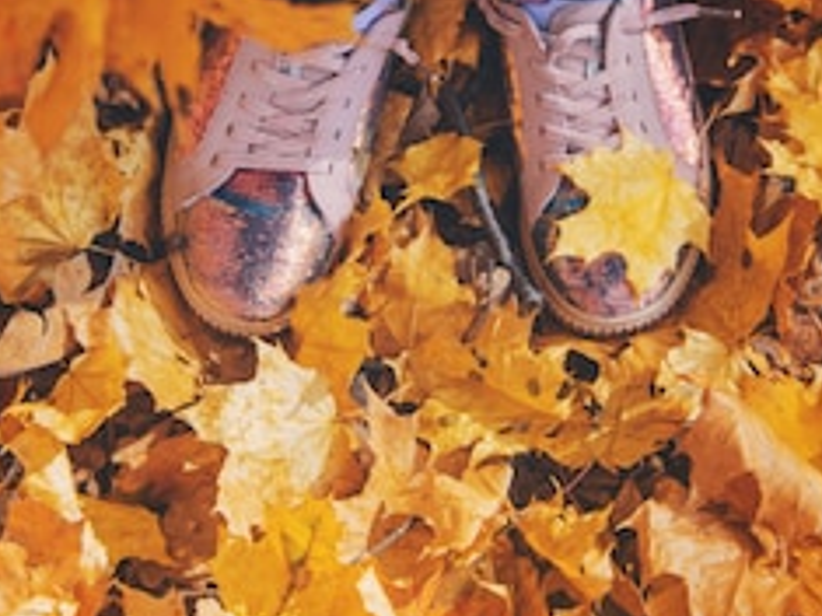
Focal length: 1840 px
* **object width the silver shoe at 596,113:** 8.7 centimeters
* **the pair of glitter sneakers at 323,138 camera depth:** 85.4 centimeters
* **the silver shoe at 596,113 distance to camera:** 86.1 centimeters
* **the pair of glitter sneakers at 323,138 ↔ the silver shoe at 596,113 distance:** 12.8 centimeters
